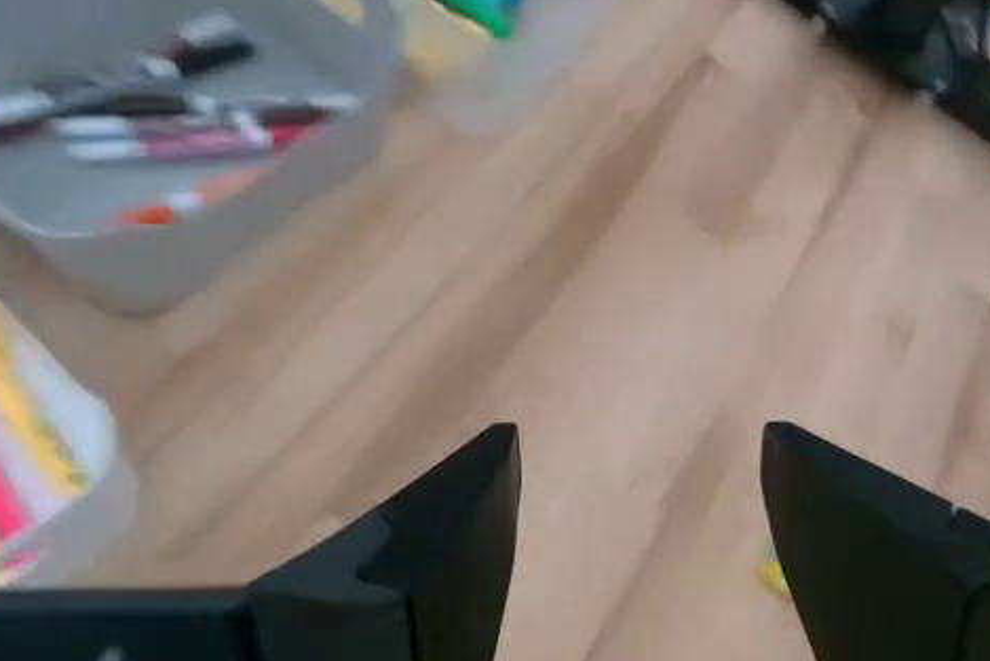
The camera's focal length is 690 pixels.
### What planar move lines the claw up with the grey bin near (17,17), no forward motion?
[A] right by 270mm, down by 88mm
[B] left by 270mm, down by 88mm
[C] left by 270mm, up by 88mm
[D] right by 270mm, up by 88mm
C

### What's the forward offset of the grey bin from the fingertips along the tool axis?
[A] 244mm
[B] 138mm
A

